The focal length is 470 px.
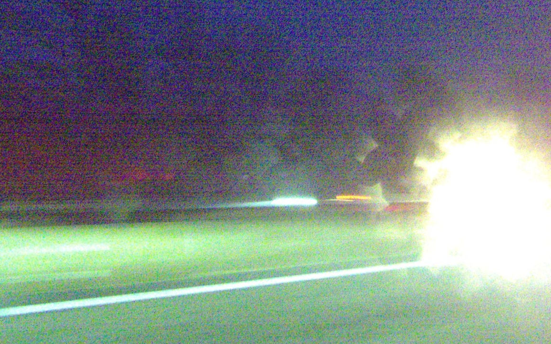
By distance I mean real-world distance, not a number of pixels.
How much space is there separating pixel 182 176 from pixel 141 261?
32.7m

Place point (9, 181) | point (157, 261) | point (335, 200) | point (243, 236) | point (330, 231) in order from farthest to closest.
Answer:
point (9, 181) > point (335, 200) > point (330, 231) > point (243, 236) > point (157, 261)

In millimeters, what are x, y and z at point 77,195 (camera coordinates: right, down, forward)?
(-12769, 1487, 32670)

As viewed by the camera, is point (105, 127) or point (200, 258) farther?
point (105, 127)

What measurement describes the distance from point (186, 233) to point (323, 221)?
2352mm

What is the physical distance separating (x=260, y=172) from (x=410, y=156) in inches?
857

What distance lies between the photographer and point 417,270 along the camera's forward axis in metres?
6.84

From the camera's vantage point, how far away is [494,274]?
6.51 m

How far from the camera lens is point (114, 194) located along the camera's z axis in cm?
3346

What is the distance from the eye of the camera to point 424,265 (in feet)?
23.9

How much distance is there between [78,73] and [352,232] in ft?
160

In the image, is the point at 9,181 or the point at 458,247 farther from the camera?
the point at 9,181

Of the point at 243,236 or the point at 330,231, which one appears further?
the point at 330,231

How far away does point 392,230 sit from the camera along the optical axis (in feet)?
28.8

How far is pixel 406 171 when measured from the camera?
6529cm

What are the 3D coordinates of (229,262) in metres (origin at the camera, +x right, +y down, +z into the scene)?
(-0.68, 1.33, 7.30)

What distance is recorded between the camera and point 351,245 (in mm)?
8272

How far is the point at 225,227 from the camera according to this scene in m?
7.51

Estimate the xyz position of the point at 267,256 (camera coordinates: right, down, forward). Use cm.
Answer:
(-12, 131, 760)

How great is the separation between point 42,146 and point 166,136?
8.44m

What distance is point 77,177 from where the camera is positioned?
121 feet

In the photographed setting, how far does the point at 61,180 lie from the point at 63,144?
2.57m

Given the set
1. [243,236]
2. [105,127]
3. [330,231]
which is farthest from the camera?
[105,127]
